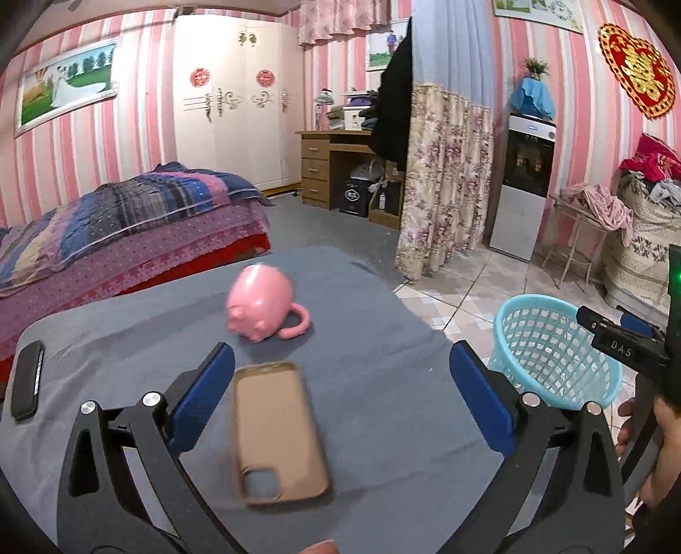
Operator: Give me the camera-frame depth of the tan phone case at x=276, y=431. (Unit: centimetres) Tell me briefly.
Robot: It's 20.0 cm away.
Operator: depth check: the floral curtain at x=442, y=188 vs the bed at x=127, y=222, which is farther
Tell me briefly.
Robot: The floral curtain is the more distant one.
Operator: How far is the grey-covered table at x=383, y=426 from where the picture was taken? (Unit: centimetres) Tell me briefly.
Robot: I'd say 20.8 cm.
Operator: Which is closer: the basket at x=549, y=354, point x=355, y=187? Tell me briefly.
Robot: The basket at x=549, y=354 is closer to the camera.
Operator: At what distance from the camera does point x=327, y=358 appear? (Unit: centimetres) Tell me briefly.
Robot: Its depth is about 28.2 cm.
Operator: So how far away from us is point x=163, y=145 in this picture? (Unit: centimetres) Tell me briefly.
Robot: It's roughly 216.0 cm from the lens.
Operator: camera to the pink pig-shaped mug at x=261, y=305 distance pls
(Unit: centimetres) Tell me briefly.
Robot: It's roughly 28.1 cm from the lens.
